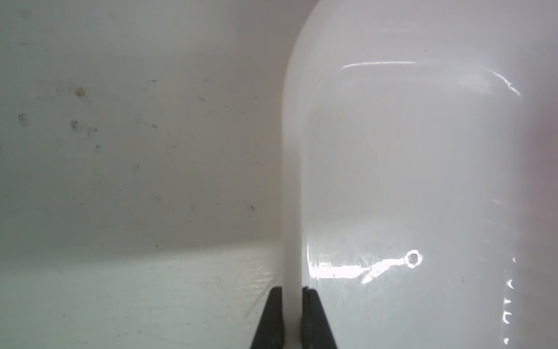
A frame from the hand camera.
Q1. Given pixel [463, 345] and pixel [112, 81], return the one farther from the camera.
A1. pixel [463, 345]

Q2. From the camera, how far is pixel [404, 123]? Roughly is fine.
A2. approximately 127 mm

Q3. Estimate depth: pixel [554, 77]. Roughly is fine.
A3. approximately 116 mm

Q4. Can you estimate how far pixel [161, 119] is from pixel [332, 189]? Roughly is fine.
A4. approximately 93 mm

Q5. In this picture, how far from the camera is pixel [56, 217]? Roughly is fine.
A5. approximately 134 mm

Q6. Is pixel [161, 119] less than 70 mm away from where the picture was taken? Return a boolean.
A6. false

Q7. Pixel [332, 189] is how far from the camera? Roughly is fine.
A7. approximately 133 mm

